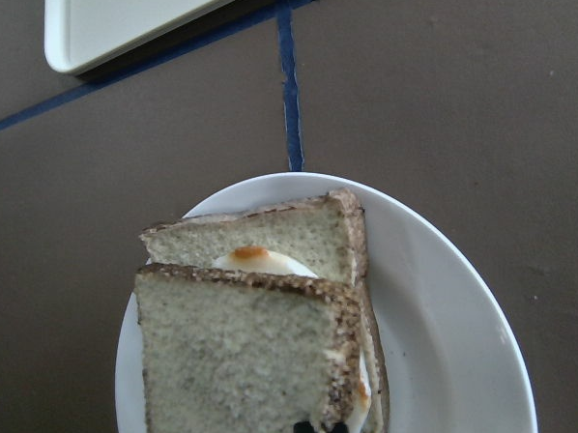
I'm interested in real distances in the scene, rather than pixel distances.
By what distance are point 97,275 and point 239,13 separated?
198 mm

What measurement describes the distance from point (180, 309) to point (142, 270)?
2.5 centimetres

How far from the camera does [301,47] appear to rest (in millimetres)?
252

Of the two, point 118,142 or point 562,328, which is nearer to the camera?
point 562,328

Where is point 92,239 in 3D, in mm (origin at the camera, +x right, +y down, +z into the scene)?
(-139, 16, 314)

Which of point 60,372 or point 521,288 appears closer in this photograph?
point 521,288

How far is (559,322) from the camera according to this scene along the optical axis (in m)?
0.180

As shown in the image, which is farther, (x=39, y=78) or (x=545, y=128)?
(x=39, y=78)

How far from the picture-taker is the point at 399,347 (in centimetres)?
19.7

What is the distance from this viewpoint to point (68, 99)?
0.347 m

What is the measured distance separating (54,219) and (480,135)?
0.980 feet

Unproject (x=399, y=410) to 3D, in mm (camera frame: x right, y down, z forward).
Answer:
(48, 85, 198)

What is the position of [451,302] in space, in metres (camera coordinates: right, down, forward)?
(0.065, 0.034, 0.179)

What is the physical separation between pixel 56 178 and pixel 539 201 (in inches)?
12.72

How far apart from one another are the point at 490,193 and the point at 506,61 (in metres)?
0.060

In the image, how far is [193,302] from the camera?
16.5 cm

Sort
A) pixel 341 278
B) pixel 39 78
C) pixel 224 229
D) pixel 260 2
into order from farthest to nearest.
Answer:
pixel 39 78 > pixel 260 2 > pixel 224 229 > pixel 341 278

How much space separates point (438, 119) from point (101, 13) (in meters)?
0.272

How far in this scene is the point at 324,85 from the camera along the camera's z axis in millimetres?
242

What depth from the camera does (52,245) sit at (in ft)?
1.092

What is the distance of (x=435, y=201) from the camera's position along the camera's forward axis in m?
0.207

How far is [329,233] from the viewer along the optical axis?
0.177m

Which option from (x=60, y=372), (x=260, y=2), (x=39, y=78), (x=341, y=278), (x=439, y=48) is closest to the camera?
(x=341, y=278)
